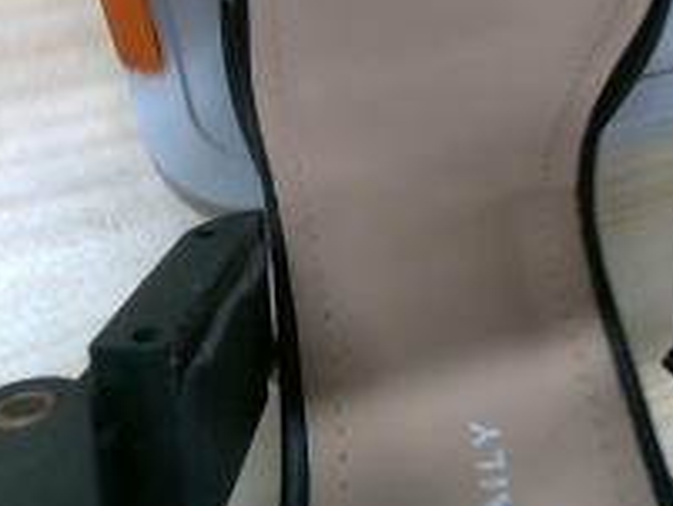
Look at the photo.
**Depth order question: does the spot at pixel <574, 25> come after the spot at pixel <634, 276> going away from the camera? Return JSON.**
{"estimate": false}

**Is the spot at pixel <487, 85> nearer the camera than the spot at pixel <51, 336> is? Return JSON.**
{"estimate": true}

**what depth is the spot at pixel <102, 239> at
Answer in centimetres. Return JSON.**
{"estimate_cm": 13.8}

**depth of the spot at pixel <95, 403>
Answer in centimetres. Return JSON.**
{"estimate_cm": 7.0}

